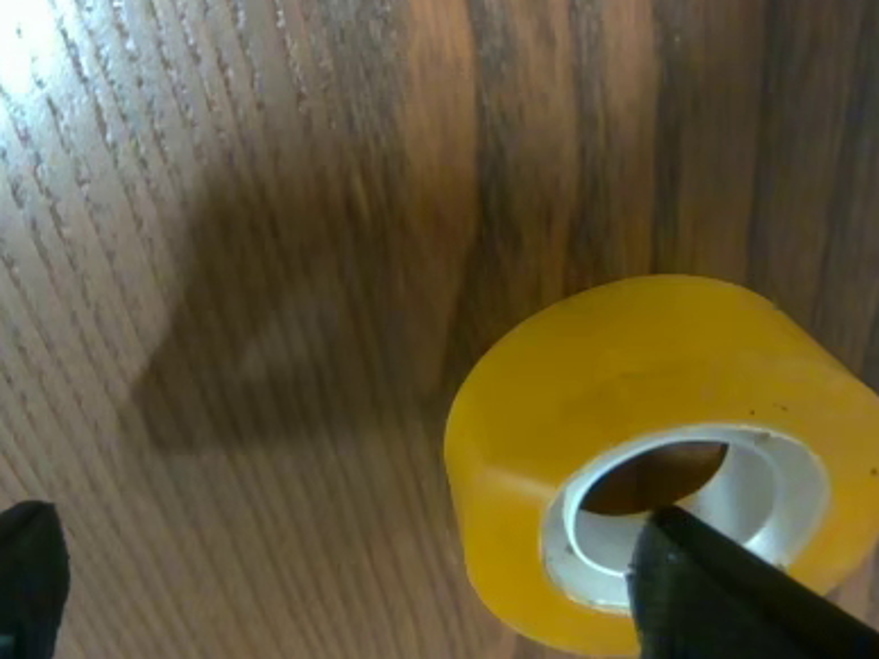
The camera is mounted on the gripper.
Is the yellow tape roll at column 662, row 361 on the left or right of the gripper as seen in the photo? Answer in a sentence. Aligning the TCP with the yellow tape roll at column 662, row 361 requires a shift to the right.
